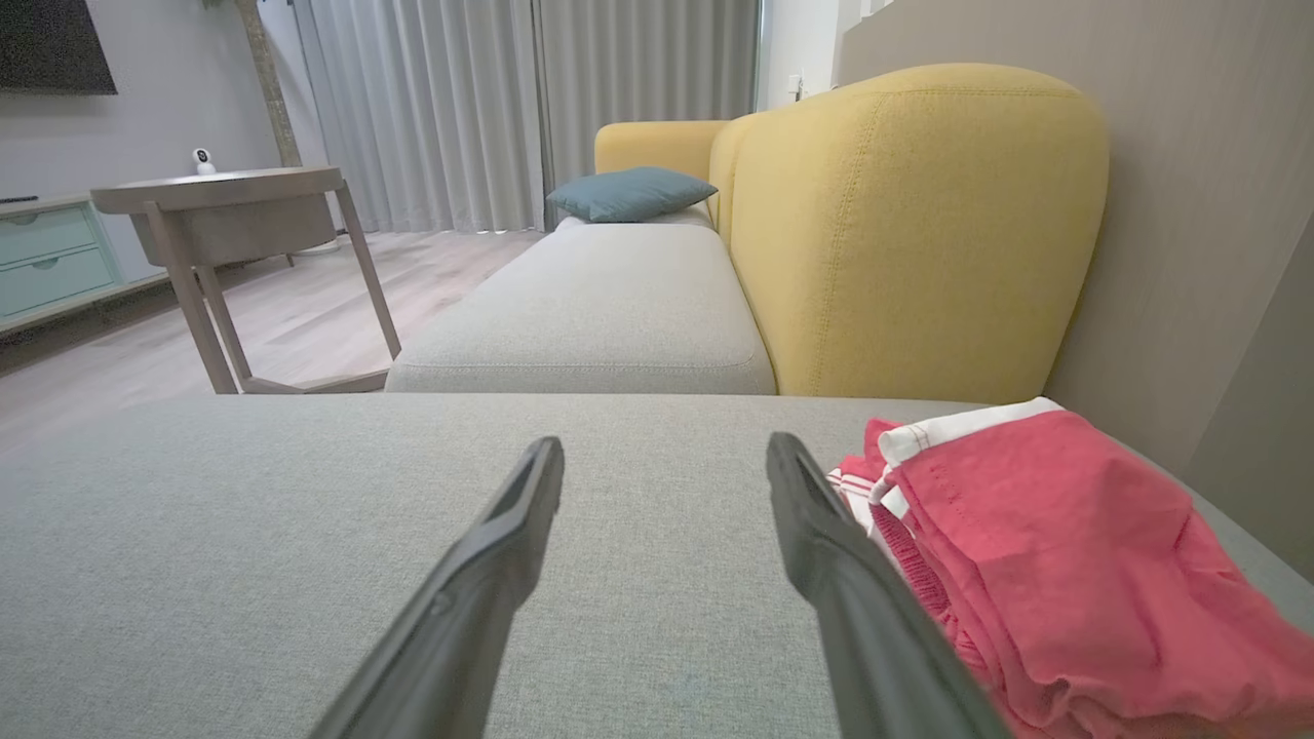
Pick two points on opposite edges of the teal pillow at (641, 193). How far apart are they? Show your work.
Real size: about 52.0 cm
Edges: (560, 208), (705, 182)
Size in pixels = sqrt((705 - 560)^2 + (208 - 182)^2) = 147 px
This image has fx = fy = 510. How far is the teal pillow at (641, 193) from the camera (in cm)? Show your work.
Distance = focal length * real size / size in pixels = 510 * 52.0 / 147 = 180.4 cm
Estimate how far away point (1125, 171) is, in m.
0.515
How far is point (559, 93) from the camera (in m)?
3.339
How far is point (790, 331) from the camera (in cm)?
67.8
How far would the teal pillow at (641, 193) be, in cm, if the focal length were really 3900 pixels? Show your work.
Distance = focal length * real size / size in pixels = 3900 * 52.0 / 147 = 1379.6 cm
